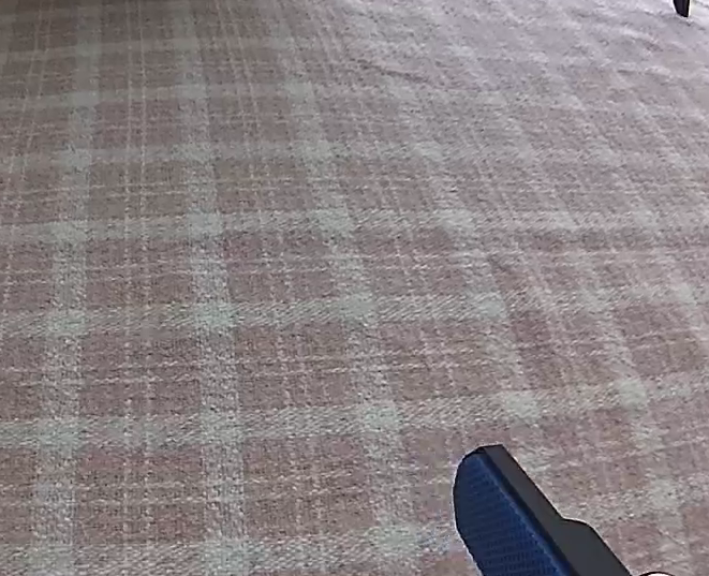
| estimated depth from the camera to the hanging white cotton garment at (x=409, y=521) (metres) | Not in the image |
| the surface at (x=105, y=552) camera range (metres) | 0.168 |
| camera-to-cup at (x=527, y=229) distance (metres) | No cup in this image |
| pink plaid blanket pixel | (x=192, y=230) |
